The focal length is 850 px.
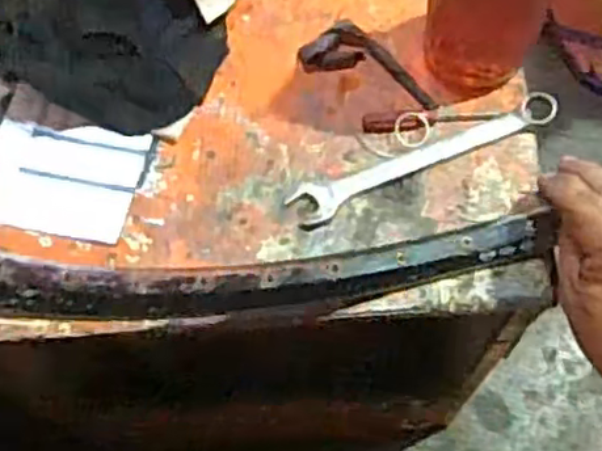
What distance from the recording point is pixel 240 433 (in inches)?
38.95

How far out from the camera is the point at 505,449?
99.3 centimetres

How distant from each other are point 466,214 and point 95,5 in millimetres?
306

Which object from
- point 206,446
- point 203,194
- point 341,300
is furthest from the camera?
point 206,446

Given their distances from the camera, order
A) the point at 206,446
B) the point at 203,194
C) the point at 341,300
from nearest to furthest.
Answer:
the point at 341,300 → the point at 203,194 → the point at 206,446

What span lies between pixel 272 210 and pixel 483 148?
158 millimetres

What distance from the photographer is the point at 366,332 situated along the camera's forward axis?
3.317 feet

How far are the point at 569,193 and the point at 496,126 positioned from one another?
10.7 cm

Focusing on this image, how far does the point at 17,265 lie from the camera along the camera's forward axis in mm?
389

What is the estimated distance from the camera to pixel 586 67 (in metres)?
1.17

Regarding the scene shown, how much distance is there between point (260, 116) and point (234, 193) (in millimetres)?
64

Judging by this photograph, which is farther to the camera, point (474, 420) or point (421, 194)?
point (474, 420)

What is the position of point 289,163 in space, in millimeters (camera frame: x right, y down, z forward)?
(-8, -45, 616)

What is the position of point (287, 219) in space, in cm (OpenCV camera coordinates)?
(-0.9, -0.4, 60.0)

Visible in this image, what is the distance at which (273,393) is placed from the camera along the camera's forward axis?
3.278 ft

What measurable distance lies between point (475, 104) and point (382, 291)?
0.16 m

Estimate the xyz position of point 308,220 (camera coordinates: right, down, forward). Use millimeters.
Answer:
(6, -3, 592)

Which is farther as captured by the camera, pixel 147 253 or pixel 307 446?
pixel 307 446

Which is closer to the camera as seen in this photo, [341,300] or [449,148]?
[341,300]

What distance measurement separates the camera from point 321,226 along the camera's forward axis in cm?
59.2

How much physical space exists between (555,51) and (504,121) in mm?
639

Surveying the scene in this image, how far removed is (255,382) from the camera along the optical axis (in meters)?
0.99

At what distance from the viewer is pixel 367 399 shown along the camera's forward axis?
3.303 feet
